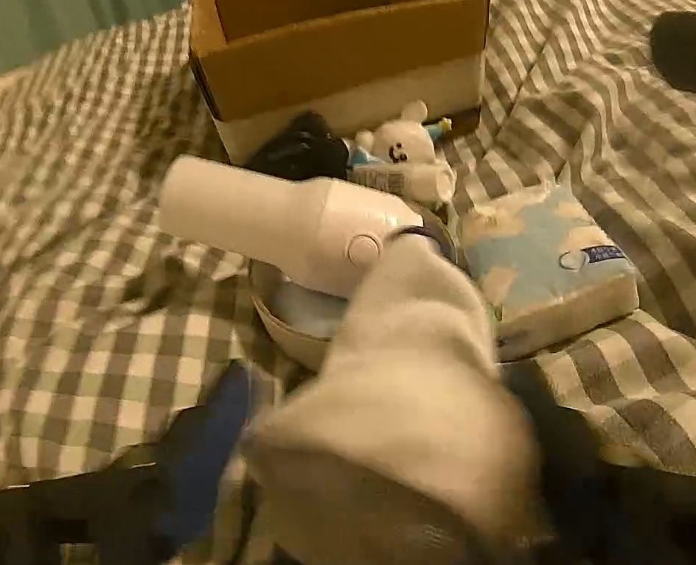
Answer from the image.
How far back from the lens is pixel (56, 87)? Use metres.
~0.431 m
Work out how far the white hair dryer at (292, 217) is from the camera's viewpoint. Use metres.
~0.161 m
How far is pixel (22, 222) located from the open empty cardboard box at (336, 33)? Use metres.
~0.213 m
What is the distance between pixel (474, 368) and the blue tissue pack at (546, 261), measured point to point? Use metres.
~0.062 m
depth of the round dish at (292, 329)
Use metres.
~0.172 m
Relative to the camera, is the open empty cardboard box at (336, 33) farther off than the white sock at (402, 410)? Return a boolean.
true
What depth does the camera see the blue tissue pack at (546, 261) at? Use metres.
~0.136 m
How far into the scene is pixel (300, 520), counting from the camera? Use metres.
~0.095 m
